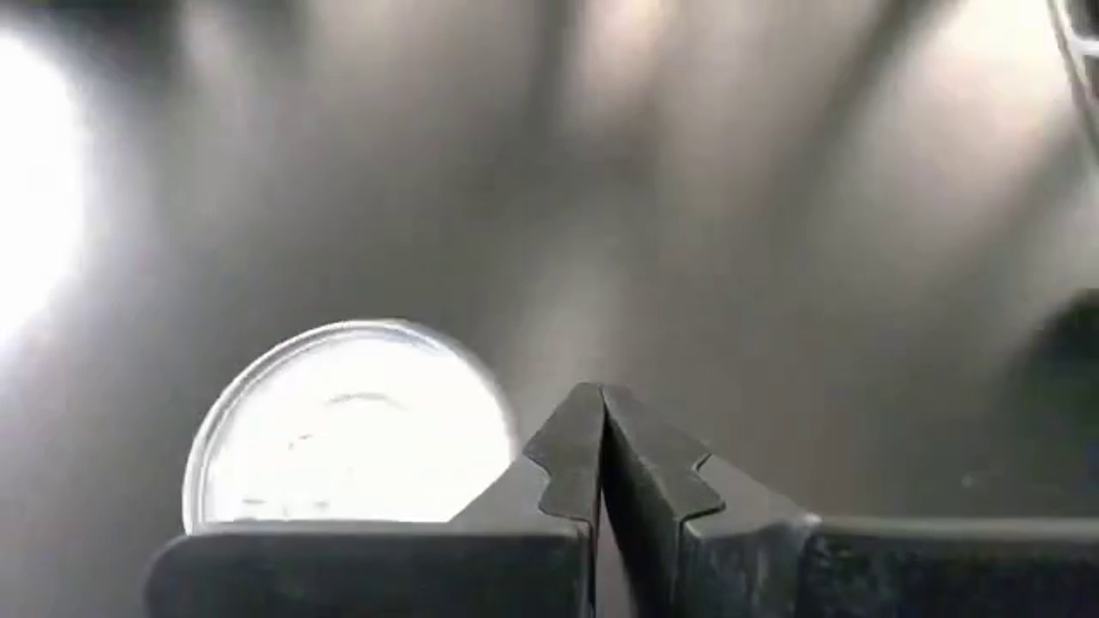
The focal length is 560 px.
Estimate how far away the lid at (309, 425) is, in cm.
17.6
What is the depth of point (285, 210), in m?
0.209
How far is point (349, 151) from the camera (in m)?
0.223
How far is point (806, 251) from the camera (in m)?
0.225
